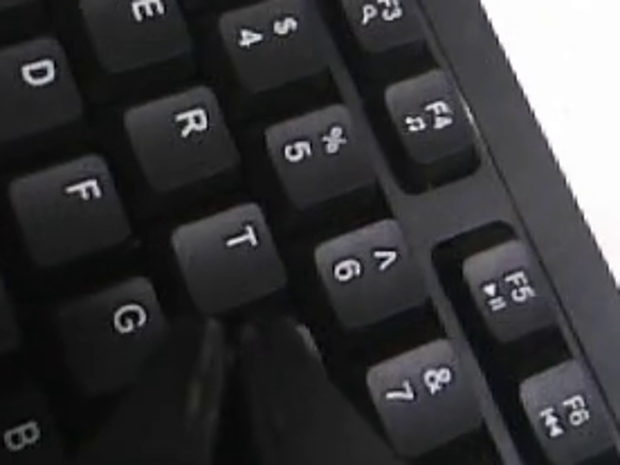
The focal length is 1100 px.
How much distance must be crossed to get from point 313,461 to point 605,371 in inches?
3.77

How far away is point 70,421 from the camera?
14.8cm

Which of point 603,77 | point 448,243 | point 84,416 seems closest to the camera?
point 84,416

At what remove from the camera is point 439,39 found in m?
0.18

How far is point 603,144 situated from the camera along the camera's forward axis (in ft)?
0.69

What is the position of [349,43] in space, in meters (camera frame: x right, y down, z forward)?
(0.006, -0.029, 0.171)

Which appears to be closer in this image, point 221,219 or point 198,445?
point 198,445

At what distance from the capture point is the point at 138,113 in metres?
0.16

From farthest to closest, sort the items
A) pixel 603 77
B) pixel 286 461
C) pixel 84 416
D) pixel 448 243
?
pixel 603 77 > pixel 448 243 > pixel 84 416 > pixel 286 461

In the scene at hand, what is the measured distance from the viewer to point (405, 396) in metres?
0.16

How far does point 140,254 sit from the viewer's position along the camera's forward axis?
15.6cm

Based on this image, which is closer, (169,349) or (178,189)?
(169,349)

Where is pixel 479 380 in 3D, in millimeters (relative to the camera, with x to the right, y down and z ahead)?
(24, 21, 166)

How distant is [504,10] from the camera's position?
20.9 centimetres

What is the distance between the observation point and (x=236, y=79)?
0.537ft

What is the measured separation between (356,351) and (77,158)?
0.158 ft

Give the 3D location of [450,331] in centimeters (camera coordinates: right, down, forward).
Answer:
(2.0, 1.4, 16.7)

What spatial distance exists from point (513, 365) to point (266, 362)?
71mm

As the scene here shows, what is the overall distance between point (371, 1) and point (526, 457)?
0.234 feet

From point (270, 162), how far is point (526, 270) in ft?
0.14

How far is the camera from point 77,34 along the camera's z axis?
159mm

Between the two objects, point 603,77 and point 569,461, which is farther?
point 603,77

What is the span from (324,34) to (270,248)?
0.119 feet
